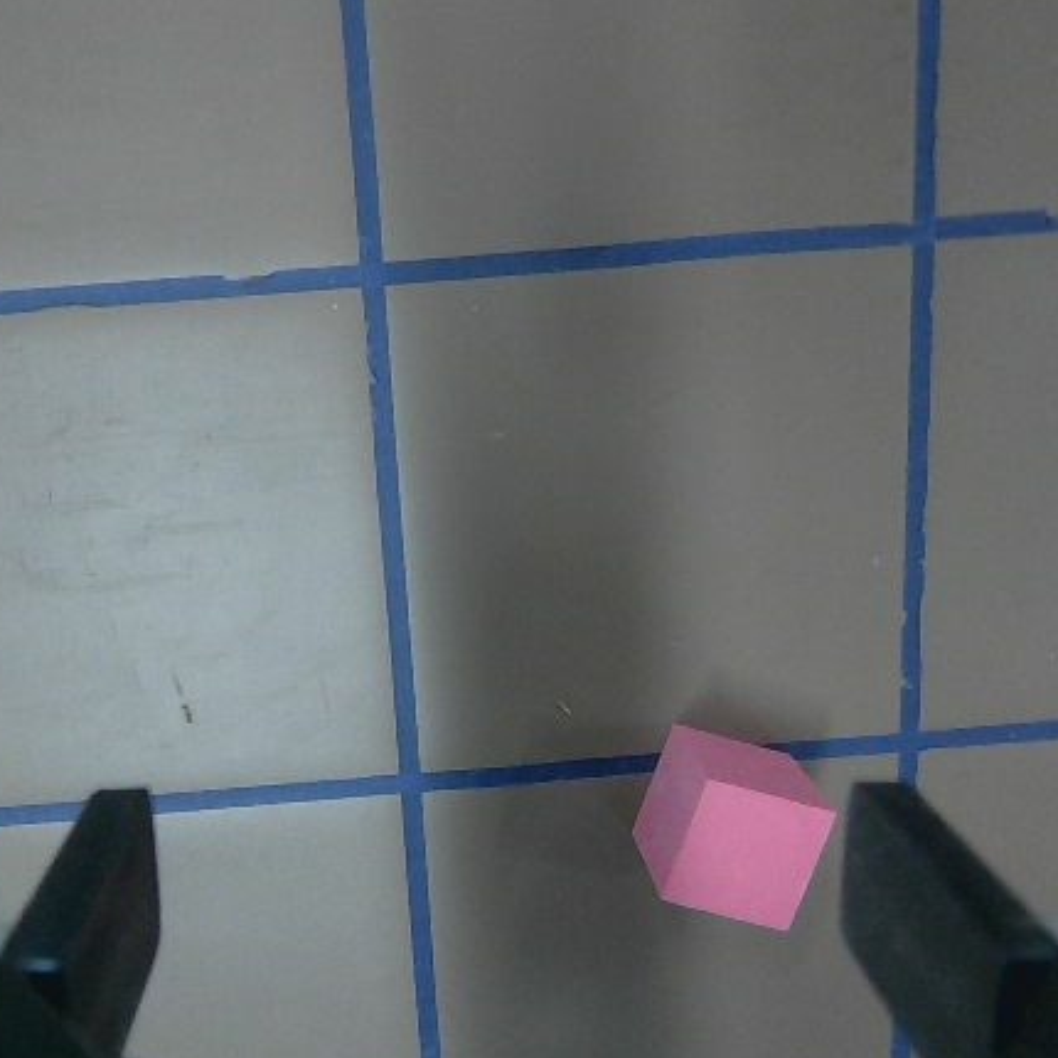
Before I pick it up, is the pink cube @ x=731, y=827 wider than 34 mm? Yes or no? yes
Tell me the distance from the viewpoint to the pink cube @ x=731, y=827. [mm] Leave out the unit. 488
